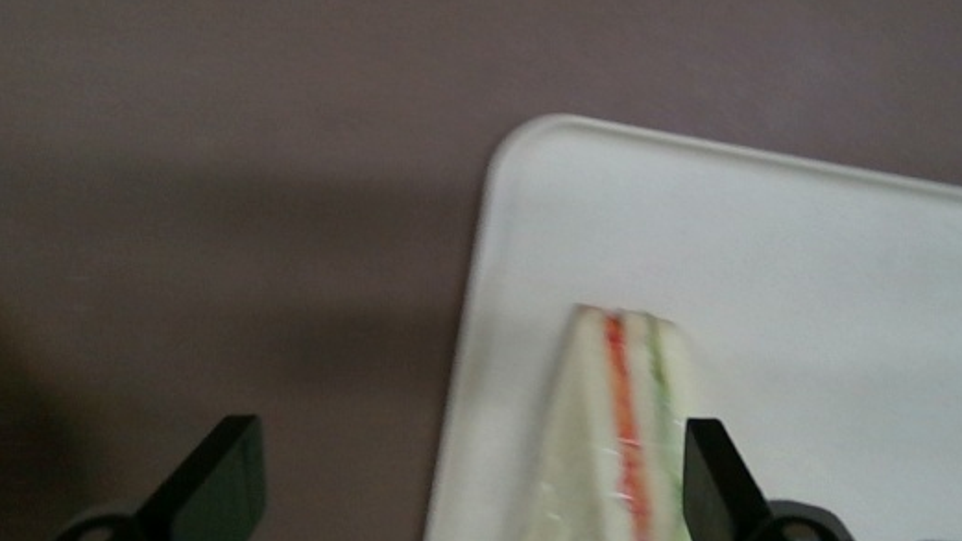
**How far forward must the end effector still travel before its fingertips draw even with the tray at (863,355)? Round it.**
Estimated 7 in.

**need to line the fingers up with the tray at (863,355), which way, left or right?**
Hmm, right.

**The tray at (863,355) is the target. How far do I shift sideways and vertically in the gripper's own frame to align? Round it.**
The gripper should go 7 in right and 2 in down.

